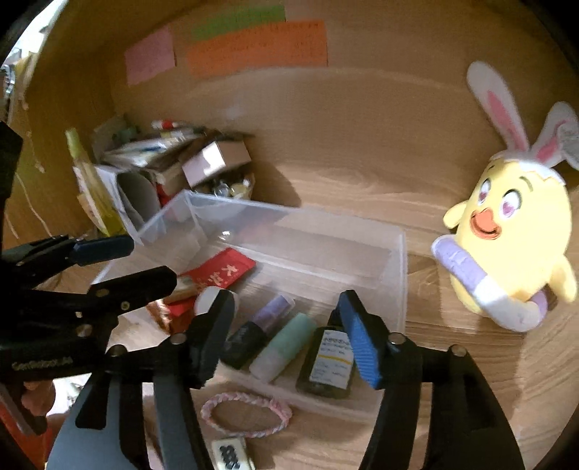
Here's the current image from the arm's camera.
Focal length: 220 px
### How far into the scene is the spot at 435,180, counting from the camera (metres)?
0.24 m

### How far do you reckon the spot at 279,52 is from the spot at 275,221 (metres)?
0.22 m

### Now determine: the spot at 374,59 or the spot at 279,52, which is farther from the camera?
the spot at 279,52

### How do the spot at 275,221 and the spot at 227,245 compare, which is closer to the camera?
the spot at 275,221

